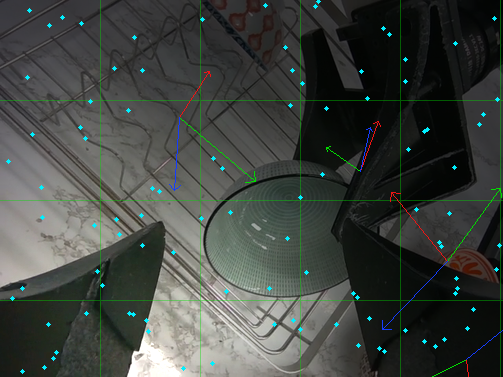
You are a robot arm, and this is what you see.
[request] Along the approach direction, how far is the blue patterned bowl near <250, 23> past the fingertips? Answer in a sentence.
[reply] Counting only the direction the gripper points, the blue patterned bowl near <250, 23> is ahead of the jaw tips by 8.3 in.
